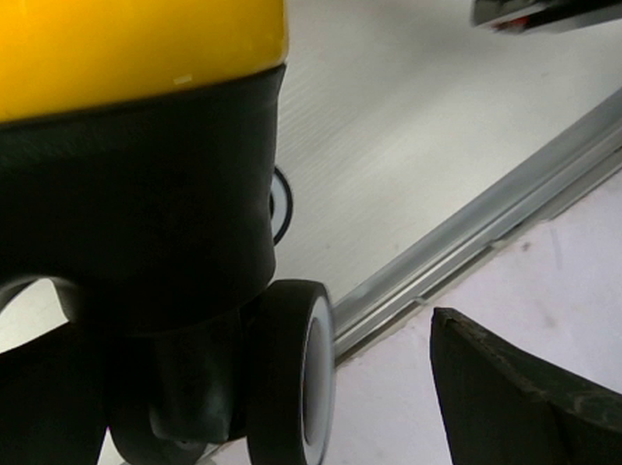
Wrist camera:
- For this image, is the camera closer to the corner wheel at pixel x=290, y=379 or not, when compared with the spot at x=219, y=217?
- no
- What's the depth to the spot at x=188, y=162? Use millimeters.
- Its depth is about 87 millimeters.
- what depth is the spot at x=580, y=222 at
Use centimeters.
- 38.5 centimeters from the camera.
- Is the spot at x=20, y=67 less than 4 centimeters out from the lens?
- no
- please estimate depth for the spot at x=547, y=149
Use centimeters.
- I'd say 36.1 centimeters.
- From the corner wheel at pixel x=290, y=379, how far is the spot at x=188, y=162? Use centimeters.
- It comes to 6.2 centimeters.
